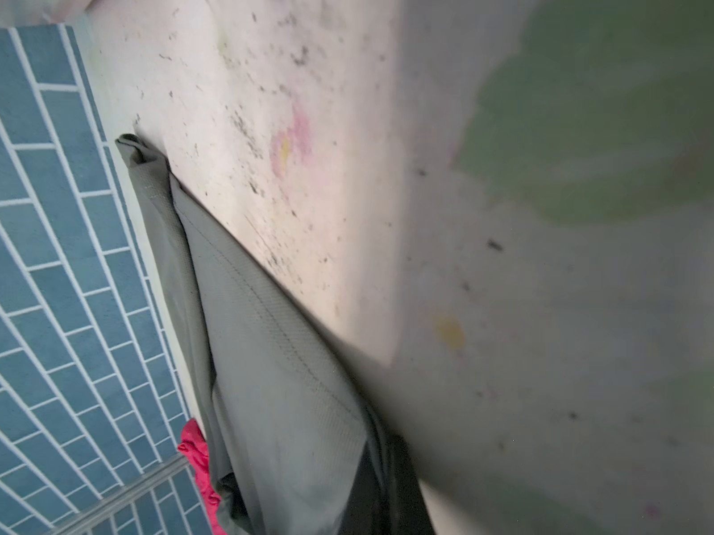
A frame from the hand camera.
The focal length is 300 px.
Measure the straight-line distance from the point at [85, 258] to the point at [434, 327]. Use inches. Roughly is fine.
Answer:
roughly 24 inches
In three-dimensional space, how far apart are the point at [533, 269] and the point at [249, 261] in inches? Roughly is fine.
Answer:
roughly 5 inches
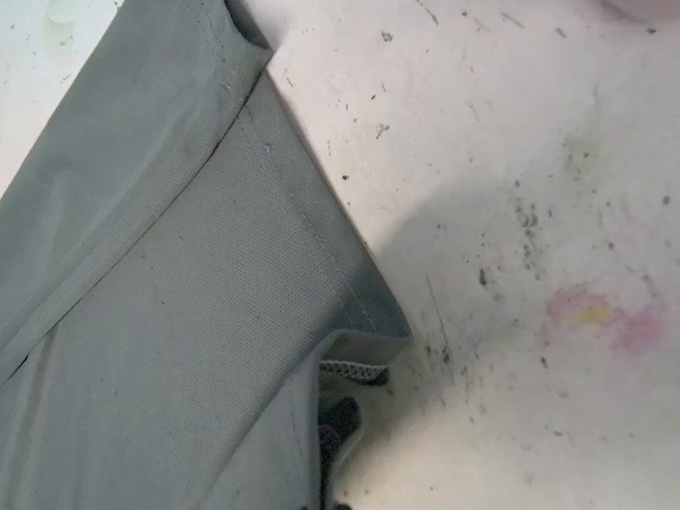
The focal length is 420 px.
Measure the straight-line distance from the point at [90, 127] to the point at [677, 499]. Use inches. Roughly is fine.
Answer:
roughly 11 inches
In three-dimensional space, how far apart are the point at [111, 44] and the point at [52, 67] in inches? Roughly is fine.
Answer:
roughly 3 inches
